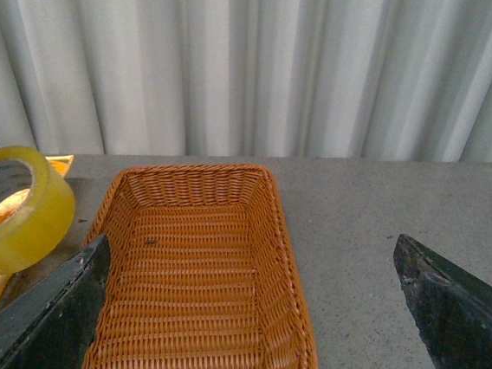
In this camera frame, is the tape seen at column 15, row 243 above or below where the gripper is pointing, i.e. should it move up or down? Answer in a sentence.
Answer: I'd say down.
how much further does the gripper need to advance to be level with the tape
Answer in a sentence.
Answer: It's 12.7 centimetres.
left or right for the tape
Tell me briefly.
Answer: Easy: left.
